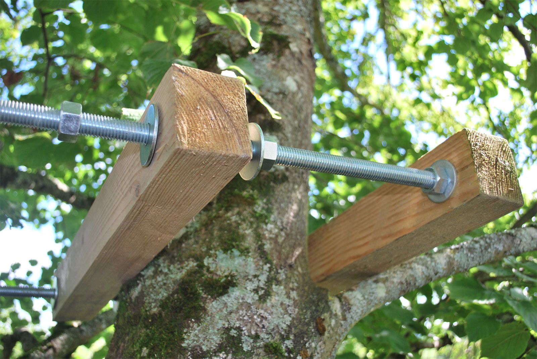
Q1. How wide is the galvanized threaded rod located at (x=355, y=167), for grasping purposes? Measure in millimetres.
A1. Around 16 mm across.

Q2. Measure longest side of the hex nut located at (x=69, y=121). Measure in millimetres.
A2. It measures roughly 31 mm.

Q3. Checking: how far is the metal washer located at (x=152, y=135) from my camera right now? Measure in millimetres.
A3. Approximately 471 mm.

Q4. What is the longest measurement of the metal washer located at (x=152, y=135)? Measure in millimetres.
A4. around 51 mm

